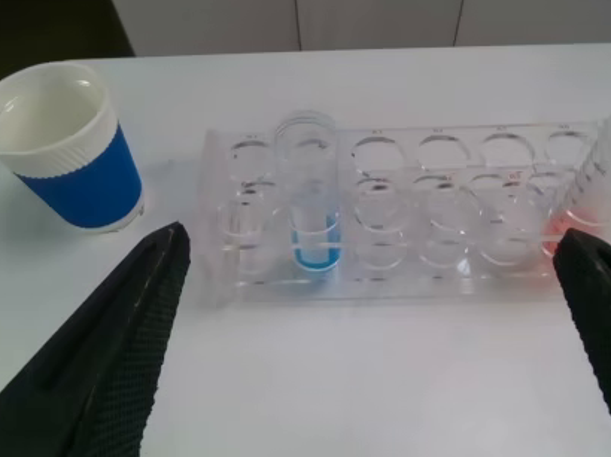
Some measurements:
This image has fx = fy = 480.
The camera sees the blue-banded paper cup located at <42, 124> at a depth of 28.3 centimetres.
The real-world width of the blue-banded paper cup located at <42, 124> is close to 7.1 centimetres.
